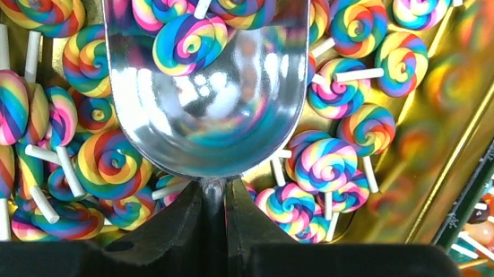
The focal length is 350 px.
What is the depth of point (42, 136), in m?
0.123
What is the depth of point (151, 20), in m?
0.114
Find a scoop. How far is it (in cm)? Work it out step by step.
Position in the image: (210, 124)
Edge pixels: (130, 141), (294, 129)
Size in pixels = √((294 - 130)² + (141 - 129)²) = 164 px
Physical size ≈ 5.6 cm
Distance from the camera = focal length · physical size / size in pixels = 350 · 5.6 / 164 = 12.0 cm
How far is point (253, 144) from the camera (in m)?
0.123
